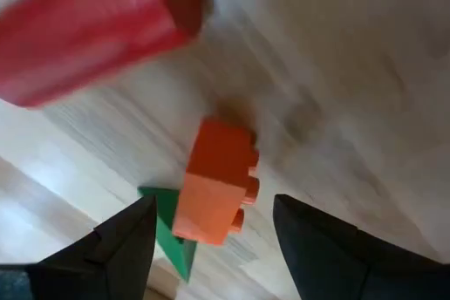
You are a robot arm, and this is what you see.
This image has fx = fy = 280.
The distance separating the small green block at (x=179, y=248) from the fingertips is 3 cm.
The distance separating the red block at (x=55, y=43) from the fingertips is 8 cm.
